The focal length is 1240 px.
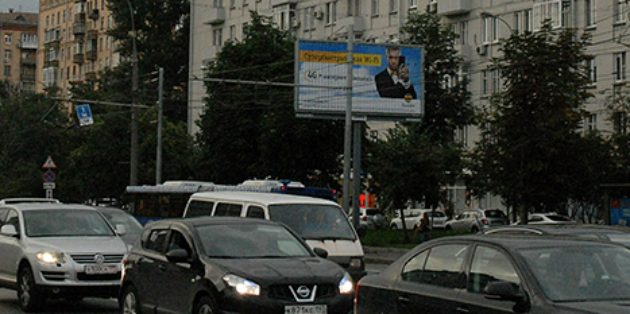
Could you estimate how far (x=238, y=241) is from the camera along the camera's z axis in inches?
567

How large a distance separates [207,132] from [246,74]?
3.91 m

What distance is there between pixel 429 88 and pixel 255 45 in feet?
30.1

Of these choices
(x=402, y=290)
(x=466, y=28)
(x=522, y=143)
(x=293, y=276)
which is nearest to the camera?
(x=402, y=290)

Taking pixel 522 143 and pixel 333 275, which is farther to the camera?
pixel 522 143

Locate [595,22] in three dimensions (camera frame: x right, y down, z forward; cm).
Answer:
(1225, -591, 5528)

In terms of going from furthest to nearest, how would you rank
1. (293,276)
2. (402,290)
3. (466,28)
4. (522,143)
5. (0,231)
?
1. (466,28)
2. (522,143)
3. (0,231)
4. (293,276)
5. (402,290)

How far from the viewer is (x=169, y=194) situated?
123 feet

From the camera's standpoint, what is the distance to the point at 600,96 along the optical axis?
55608 mm

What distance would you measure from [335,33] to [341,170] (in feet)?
48.6

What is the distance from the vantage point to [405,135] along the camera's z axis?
51.7 m

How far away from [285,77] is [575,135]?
19.8 m

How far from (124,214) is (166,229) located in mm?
13111

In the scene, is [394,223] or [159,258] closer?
[159,258]

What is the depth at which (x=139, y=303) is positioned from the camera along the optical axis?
15.0 metres

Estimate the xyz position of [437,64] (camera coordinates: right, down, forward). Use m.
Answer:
(5.49, -4.18, 56.24)

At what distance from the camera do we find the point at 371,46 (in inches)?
1872

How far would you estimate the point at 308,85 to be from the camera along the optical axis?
154ft

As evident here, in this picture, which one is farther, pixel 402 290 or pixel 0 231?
pixel 0 231

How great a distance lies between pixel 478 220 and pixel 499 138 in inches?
560

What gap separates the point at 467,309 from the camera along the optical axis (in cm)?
945

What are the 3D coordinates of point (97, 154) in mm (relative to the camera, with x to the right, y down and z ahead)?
(-12600, -151, 71578)

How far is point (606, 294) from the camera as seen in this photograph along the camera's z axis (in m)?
9.01
